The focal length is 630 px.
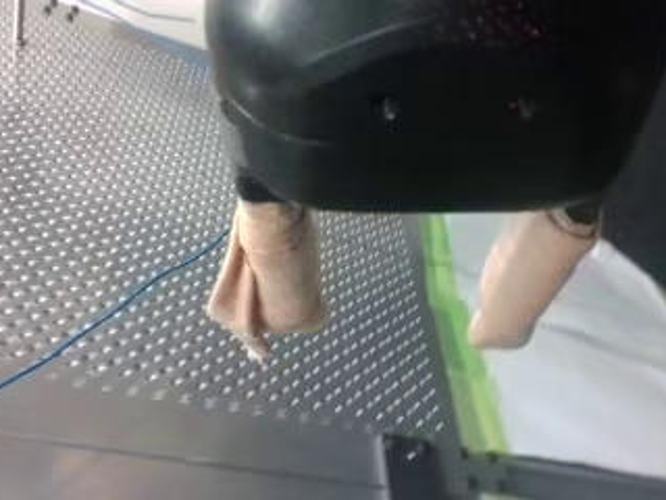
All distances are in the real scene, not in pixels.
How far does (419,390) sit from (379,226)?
0.260 metres

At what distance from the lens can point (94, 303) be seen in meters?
0.560

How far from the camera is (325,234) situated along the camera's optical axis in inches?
29.59

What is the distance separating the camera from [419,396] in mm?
600

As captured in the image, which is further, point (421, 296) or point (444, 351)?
point (421, 296)

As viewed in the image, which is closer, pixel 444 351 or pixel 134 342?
pixel 134 342

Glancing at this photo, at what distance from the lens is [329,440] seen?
0.529 m

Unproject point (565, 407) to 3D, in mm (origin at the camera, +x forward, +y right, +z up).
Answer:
(669, 251, -170)

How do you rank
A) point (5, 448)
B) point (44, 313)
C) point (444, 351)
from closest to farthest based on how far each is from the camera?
point (5, 448)
point (44, 313)
point (444, 351)

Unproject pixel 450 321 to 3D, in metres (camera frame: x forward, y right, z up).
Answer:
(0.706, 0.133, -0.081)

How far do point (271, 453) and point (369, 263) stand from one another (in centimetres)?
29.1

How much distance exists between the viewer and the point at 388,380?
1.980ft

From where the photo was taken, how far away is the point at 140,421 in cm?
48.7

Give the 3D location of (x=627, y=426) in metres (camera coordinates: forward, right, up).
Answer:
(0.682, 0.326, -0.195)

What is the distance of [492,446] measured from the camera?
0.582 meters

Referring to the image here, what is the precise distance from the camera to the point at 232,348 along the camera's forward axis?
0.570 meters

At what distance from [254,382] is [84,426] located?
13.9 cm

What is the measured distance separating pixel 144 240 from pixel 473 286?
1.274 ft

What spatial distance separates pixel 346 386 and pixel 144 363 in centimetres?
17.8

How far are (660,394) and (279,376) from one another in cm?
48.9

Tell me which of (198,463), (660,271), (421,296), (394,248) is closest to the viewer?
(198,463)

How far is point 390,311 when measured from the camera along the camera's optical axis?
0.683m

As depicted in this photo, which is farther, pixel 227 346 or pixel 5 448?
pixel 227 346
